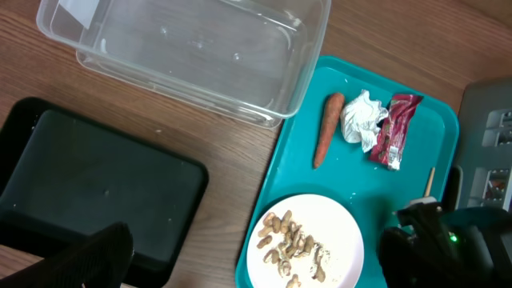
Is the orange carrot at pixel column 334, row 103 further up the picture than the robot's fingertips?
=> Yes.
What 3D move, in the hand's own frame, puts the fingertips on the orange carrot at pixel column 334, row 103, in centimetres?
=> You'd move 12.3 cm to the right, 5.0 cm down and 32.6 cm forward.
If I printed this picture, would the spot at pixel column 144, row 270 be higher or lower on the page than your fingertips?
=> In the picture, the spot at pixel column 144, row 270 appears lower than the fingertips.
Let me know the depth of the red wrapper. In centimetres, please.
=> About 42.2 cm.
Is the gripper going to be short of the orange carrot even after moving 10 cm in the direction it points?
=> Yes.
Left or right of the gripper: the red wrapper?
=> Right, as far as I can tell.
